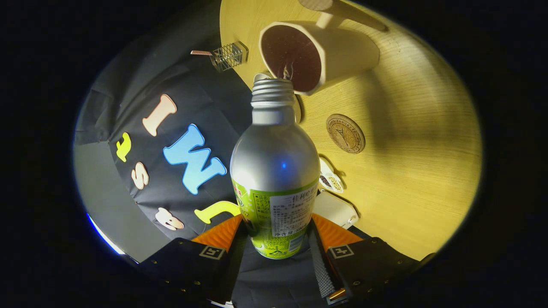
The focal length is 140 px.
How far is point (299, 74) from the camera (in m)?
0.11
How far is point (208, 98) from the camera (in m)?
0.59
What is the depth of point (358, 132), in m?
0.22
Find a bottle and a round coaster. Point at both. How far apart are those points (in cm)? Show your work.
Bottle: at (275, 161), depth ≈ 7.4 cm
Round coaster: at (347, 136), depth ≈ 25.2 cm
Gap across the image ≈ 14.9 cm
Depth gap = 25.2 − 7.4 = 17.8 cm
Distance = √(gap across the image² + depth gap²) = √(14.9² + 17.8²) = 23.2 cm
